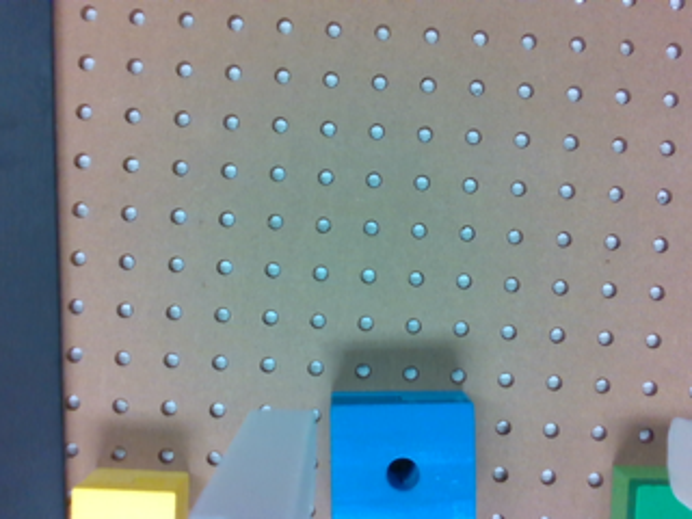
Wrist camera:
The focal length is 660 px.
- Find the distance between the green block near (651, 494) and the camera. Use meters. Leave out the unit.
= 0.325
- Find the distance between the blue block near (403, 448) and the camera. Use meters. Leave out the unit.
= 0.321
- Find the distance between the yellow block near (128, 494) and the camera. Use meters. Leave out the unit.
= 0.323
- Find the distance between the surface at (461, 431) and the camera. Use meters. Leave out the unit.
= 0.321
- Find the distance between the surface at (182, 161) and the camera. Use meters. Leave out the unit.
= 0.347
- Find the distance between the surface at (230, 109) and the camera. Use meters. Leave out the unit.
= 0.346
